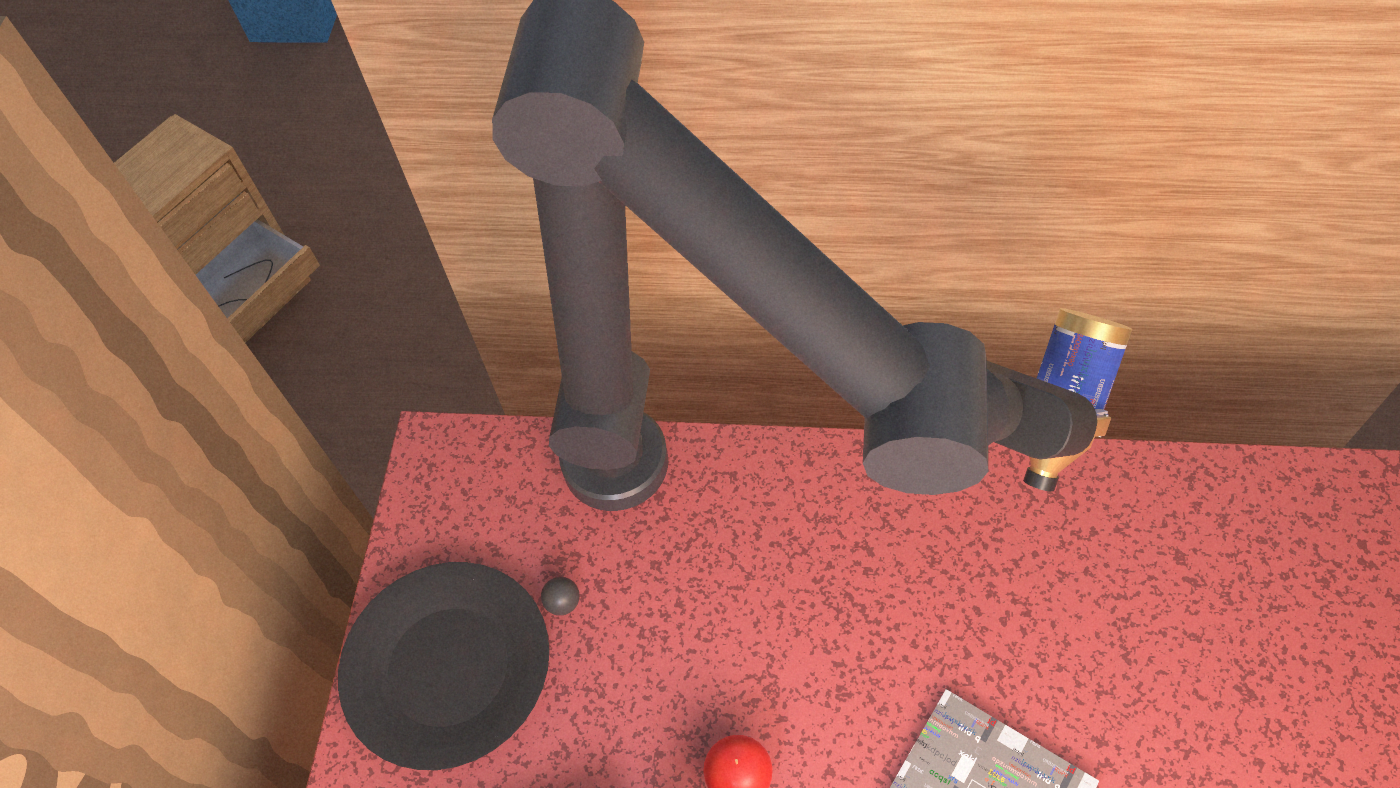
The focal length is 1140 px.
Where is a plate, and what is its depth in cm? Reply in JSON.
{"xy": [443, 666], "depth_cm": 116.0}
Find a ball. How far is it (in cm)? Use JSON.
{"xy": [560, 596], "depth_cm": 115.5}
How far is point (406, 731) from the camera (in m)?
1.123
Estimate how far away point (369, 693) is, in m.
1.143
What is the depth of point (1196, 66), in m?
1.108
